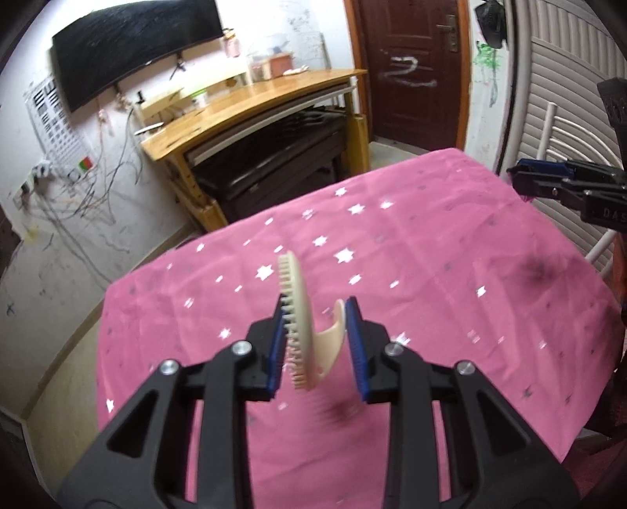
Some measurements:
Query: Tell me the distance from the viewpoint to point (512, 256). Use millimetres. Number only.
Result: 186
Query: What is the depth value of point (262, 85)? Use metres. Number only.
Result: 1.140
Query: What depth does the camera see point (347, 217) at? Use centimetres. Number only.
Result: 25.8
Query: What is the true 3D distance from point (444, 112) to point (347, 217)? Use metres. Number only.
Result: 1.636
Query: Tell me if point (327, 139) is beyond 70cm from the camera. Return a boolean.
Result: True
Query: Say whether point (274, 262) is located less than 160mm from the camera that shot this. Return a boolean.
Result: False
